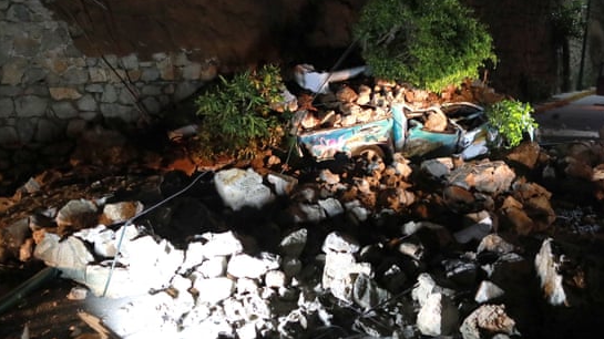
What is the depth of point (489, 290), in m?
4.230
